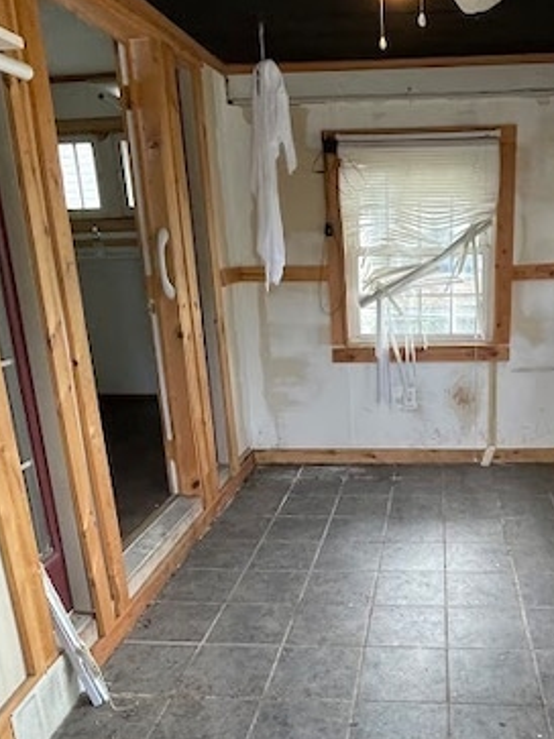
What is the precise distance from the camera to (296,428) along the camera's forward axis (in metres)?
4.62

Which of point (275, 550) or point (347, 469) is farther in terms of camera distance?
point (347, 469)

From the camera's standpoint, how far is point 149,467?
4.51m

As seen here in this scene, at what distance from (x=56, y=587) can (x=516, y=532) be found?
2100 millimetres

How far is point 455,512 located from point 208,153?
2.33 meters

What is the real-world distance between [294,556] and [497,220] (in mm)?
2339

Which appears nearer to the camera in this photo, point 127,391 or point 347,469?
point 347,469

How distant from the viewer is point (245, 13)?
3.36 meters

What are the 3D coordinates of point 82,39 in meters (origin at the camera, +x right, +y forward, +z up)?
(-1.24, 5.39, 2.19)

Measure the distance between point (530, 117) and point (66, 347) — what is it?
300 centimetres

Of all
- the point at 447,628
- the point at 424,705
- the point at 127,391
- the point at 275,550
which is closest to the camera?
the point at 424,705

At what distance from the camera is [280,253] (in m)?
3.77

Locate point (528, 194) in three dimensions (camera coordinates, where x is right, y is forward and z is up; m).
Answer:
(1.52, 4.11, 1.01)

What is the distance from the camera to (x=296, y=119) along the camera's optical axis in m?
4.35

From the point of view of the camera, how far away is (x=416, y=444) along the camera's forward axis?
4.45m

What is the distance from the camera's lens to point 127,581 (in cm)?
281

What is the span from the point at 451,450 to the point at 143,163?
242 cm

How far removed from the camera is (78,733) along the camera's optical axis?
7.13 ft

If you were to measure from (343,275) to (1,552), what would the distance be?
282 centimetres

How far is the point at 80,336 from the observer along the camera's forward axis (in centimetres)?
258

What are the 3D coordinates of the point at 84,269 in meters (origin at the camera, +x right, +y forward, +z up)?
(-1.49, 6.20, 0.75)

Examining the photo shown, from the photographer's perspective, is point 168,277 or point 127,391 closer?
point 168,277

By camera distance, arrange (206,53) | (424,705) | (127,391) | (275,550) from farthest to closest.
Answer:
(127,391)
(206,53)
(275,550)
(424,705)
